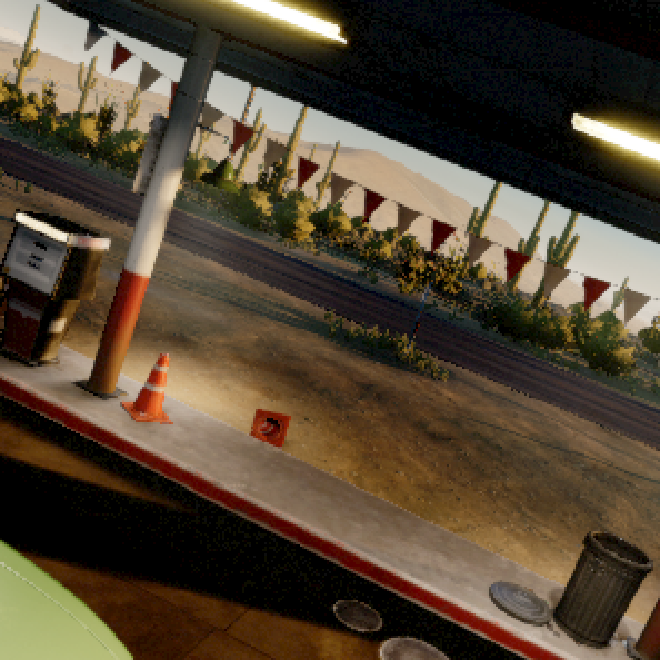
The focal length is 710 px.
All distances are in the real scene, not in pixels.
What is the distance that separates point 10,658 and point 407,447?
7.82 m

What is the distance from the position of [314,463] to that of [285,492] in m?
1.50

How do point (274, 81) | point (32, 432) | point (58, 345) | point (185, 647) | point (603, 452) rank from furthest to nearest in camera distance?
point (603, 452)
point (274, 81)
point (58, 345)
point (32, 432)
point (185, 647)

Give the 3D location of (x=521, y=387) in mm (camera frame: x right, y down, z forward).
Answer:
(4840, 1498, 17224)

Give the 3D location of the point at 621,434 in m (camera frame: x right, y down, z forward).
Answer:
(6.91, 2.50, 15.84)

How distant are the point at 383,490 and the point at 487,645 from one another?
113 inches

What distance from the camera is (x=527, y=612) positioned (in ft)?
20.2

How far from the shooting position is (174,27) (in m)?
10.2

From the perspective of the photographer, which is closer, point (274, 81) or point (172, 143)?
point (172, 143)

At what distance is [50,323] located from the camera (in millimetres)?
8132

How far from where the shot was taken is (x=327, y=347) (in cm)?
1455

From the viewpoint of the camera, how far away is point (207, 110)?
33.0ft

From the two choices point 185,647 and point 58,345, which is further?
point 58,345

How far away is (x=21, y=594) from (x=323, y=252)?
32.9 meters

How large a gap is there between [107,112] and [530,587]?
75301 millimetres

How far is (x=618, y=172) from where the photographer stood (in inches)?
238

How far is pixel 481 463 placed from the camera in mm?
10707

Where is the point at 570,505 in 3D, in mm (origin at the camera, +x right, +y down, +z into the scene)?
(3630, 2663, 10098)

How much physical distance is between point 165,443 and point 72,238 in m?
2.29

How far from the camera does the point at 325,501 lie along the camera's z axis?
726 cm

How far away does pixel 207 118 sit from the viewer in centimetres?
1006

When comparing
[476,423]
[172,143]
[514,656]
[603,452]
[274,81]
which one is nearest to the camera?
[514,656]

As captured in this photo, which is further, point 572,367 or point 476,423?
point 572,367
